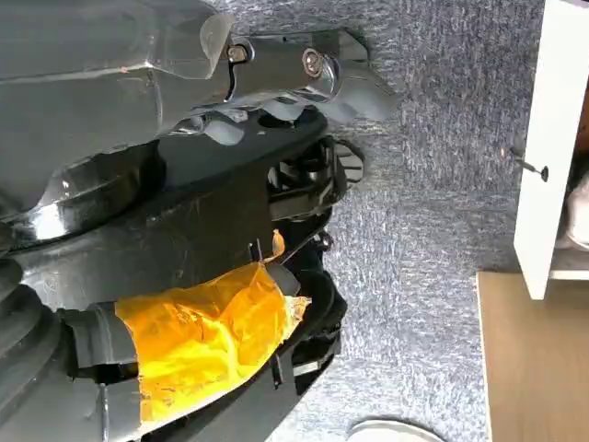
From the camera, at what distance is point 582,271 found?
585 millimetres

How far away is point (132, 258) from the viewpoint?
20.1cm

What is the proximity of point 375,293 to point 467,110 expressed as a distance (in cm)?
43.6

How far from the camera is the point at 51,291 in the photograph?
0.603 feet

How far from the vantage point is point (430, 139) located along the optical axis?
66.5cm

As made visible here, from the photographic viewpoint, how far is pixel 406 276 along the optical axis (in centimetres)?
83.4

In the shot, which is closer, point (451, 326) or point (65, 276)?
point (65, 276)

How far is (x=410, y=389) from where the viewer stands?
3.383 feet

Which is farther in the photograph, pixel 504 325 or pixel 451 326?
pixel 451 326

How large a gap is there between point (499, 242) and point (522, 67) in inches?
12.35

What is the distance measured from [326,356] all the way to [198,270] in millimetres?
212

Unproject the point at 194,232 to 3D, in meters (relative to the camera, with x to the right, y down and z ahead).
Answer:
(-0.057, 0.007, 0.225)

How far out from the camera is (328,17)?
0.607 metres

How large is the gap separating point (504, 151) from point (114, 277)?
2.091ft

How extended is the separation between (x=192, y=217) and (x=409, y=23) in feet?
1.692

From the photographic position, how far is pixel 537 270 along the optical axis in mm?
598

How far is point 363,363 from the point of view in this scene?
1023 mm

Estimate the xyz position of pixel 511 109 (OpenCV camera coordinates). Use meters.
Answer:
(0.334, -0.172, 0.605)

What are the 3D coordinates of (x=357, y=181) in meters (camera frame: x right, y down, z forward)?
(0.118, -0.073, 0.743)

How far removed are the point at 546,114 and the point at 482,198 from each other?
0.190m

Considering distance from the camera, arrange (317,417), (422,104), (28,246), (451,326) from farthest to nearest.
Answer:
(317,417) → (451,326) → (422,104) → (28,246)

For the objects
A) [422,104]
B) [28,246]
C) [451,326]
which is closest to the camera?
[28,246]

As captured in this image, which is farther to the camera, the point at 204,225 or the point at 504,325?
the point at 504,325
